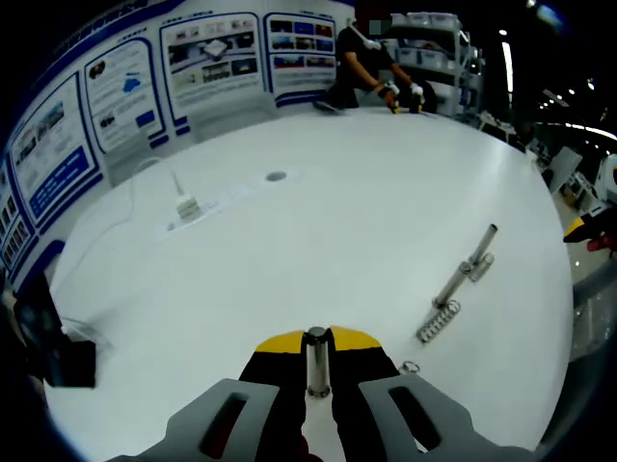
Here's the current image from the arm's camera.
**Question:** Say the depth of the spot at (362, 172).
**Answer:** I'd estimate 37.0 centimetres.

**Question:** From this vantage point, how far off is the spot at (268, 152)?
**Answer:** Somewhere near 48.9 centimetres.

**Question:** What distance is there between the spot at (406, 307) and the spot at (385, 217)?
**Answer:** Looks like 13.6 centimetres.

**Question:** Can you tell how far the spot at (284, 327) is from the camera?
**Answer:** Roughly 16.6 centimetres.

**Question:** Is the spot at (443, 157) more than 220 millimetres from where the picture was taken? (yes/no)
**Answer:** Yes

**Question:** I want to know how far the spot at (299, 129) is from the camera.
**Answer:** Somewhere near 66.4 centimetres.

